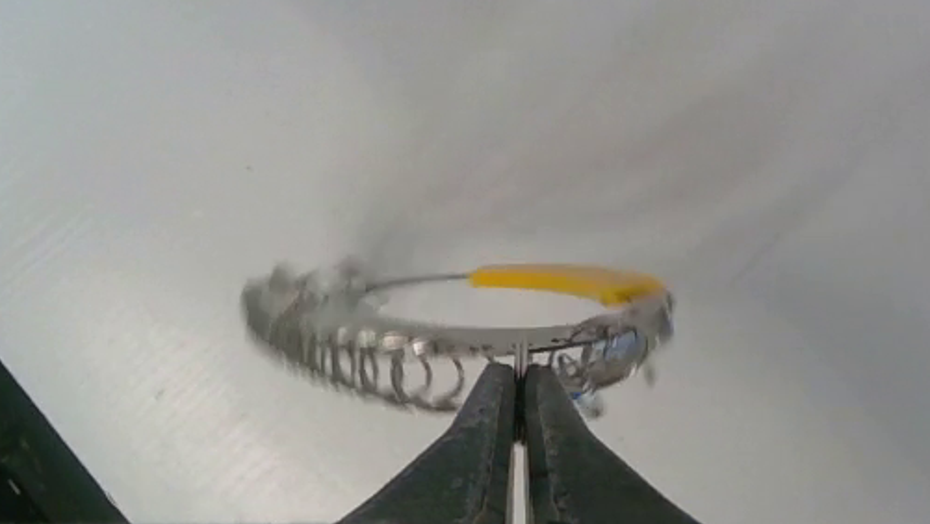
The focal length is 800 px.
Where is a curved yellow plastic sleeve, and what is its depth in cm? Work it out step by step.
Pixel: (611, 287)
Edges: (479, 268), (653, 293)
Size in pixels = √((653 - 479)² + (293 - 268)²) = 176 px
True size ≈ 6.5 cm
Depth = focal length × true size / size in pixels = 800 × 6.5 / 176 = 29.5 cm
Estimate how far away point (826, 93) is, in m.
0.294
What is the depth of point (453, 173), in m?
0.300
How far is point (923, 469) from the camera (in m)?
0.281
